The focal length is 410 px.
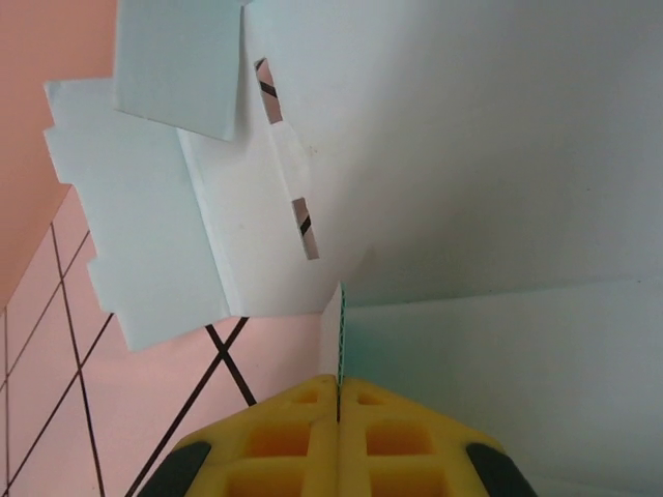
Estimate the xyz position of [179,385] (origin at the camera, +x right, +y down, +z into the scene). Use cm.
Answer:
(-6.5, 5.9, 17.7)

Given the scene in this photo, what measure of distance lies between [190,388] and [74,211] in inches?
9.95

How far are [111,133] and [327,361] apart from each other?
0.108 metres

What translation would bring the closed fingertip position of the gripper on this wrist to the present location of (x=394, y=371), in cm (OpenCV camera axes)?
(1.7, -0.1, 2.1)

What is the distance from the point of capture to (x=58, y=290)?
0.313 meters

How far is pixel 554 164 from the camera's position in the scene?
3.99 inches

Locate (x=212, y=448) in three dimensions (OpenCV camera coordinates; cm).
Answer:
(-1.8, 3.0, 6.2)

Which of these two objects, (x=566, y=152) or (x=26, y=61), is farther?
(x=26, y=61)

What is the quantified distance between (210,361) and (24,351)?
0.823 feet

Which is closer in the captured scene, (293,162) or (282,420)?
(282,420)

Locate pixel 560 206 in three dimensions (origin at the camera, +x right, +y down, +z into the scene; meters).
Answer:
(0.056, -0.011, 0.099)

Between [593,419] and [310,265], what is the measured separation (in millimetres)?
85

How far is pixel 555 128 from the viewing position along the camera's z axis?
102 mm

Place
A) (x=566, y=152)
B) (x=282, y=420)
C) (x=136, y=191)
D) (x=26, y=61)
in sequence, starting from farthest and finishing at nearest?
(x=26, y=61), (x=136, y=191), (x=566, y=152), (x=282, y=420)

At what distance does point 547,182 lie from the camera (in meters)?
0.102

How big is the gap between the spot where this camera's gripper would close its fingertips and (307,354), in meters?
0.044

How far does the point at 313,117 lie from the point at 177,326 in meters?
0.089

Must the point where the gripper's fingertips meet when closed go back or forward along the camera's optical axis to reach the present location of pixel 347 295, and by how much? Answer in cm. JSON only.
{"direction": "forward", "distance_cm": 3.7}

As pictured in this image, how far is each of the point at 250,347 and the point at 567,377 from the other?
10.7cm

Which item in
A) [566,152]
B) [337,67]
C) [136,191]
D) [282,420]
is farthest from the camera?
[136,191]

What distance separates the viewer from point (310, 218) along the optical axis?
134 mm

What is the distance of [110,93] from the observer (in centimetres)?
14.3

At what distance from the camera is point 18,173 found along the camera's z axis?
1.240 feet

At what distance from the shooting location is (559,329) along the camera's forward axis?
0.091 meters

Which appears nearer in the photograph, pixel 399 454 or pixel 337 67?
pixel 399 454

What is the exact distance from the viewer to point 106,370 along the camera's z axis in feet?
0.739

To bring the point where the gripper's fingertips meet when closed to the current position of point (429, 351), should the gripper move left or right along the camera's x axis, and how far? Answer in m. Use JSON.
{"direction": "right", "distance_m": 0.025}
